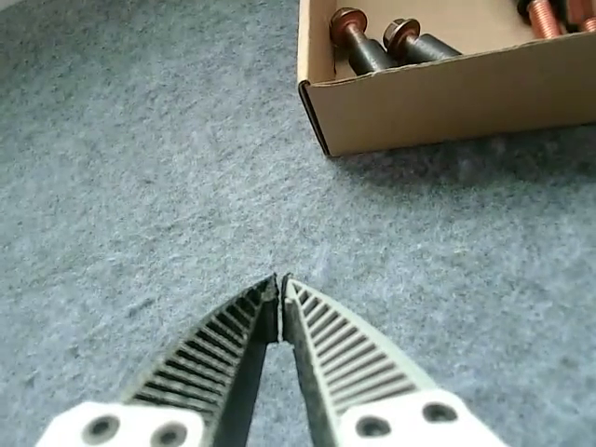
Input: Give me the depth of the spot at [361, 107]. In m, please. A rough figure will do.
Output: Around 0.17 meters.
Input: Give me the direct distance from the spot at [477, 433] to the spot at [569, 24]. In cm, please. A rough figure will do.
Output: Around 20 centimeters.
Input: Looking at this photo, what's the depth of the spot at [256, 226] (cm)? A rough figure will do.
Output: Around 20 centimeters.
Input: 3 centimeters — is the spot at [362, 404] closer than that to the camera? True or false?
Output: False.
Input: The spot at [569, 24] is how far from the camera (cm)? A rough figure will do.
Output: Around 19 centimeters.
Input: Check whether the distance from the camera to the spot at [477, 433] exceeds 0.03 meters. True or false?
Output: True.
